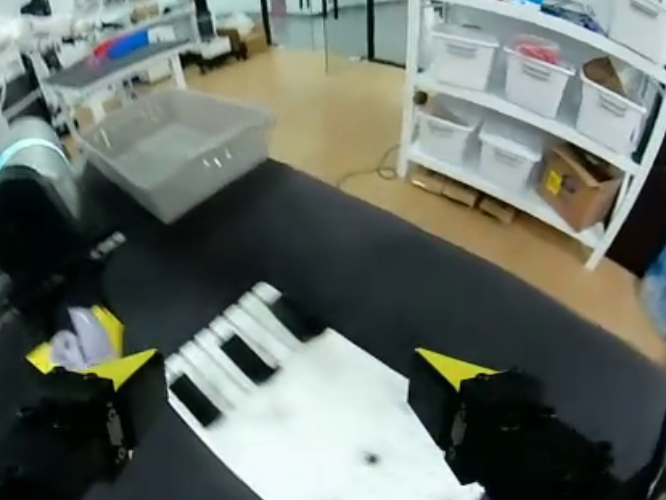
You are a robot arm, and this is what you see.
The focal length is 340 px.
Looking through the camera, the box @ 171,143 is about 59.9 centimetres away.
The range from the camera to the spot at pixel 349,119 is 227.2 centimetres.
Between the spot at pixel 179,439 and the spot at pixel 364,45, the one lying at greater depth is the spot at pixel 364,45.
